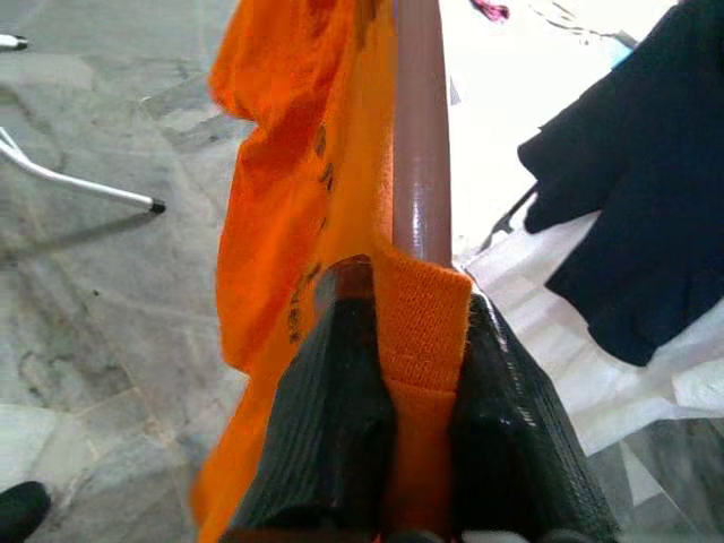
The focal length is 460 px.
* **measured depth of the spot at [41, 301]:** 31 inches
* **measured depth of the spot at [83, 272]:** 33 inches
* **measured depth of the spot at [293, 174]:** 9 inches
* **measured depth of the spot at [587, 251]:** 28 inches
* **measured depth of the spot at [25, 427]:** 27 inches
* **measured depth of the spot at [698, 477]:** 41 inches
